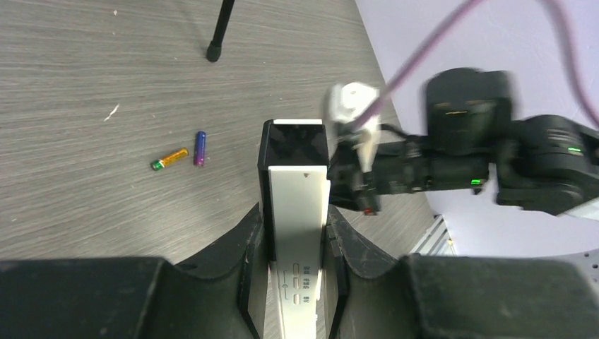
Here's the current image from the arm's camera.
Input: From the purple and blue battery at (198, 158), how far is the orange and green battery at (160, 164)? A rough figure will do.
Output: 47 mm.
